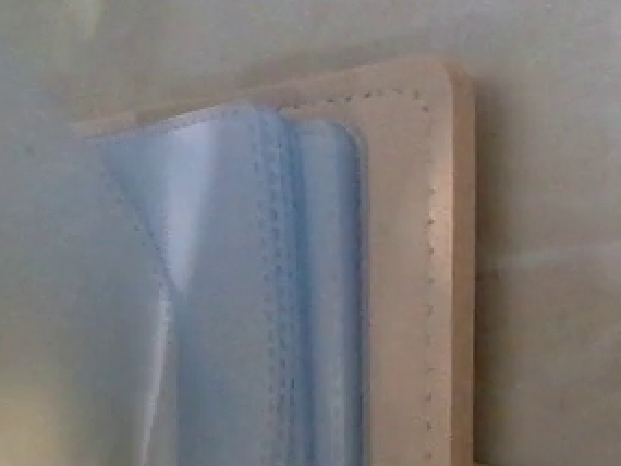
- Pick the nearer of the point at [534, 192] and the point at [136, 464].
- Looks like the point at [534, 192].
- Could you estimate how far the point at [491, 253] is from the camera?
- It's roughly 8.8 cm from the lens.
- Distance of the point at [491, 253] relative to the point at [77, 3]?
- That's roughly 9.2 cm.
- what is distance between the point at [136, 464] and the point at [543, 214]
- Straight line: 6.7 cm.
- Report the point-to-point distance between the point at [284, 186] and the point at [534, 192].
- Straight line: 2.8 cm.
